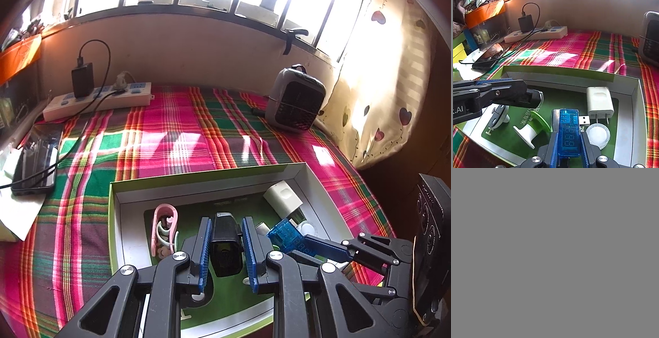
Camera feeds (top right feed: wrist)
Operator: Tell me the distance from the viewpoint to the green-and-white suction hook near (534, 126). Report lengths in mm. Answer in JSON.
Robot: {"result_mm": 127}
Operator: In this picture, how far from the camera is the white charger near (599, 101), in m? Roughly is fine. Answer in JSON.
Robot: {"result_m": 0.14}
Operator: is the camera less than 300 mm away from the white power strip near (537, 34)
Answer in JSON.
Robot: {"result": false}
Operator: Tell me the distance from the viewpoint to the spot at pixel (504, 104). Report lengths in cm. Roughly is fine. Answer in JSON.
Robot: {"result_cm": 13}
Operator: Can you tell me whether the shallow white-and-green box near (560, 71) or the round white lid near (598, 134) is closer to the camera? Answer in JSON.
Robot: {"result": "round white lid"}
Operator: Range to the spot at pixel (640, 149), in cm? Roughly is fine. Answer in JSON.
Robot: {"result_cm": 9}
